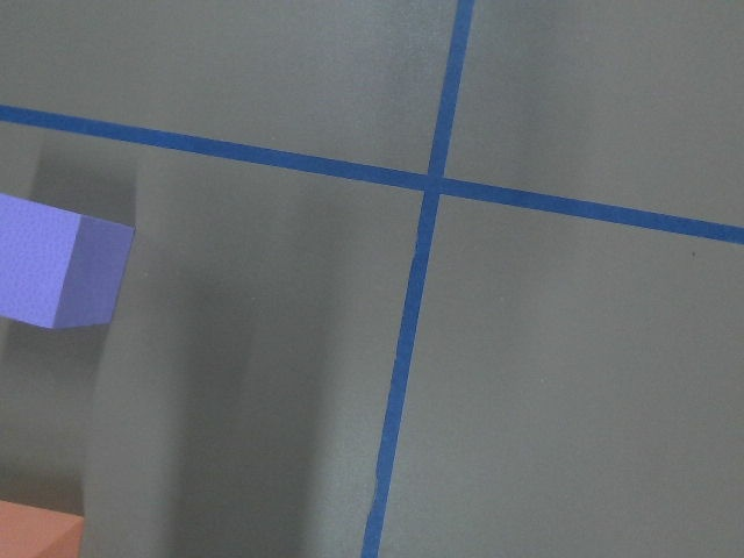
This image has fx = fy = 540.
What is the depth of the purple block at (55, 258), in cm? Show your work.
True span ≈ 5.9 cm
Opposite edges: (39, 324), (67, 212)
Span in the image = √((67 − 39)² + (324 − 212)²) = 115 px
Distance from the camera = focal length × true span ÷ span in the image = 540 × 5.9 ÷ 115 = 27.7 cm
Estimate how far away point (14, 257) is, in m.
0.272
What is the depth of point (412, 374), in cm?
33.0
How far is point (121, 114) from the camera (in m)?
0.335
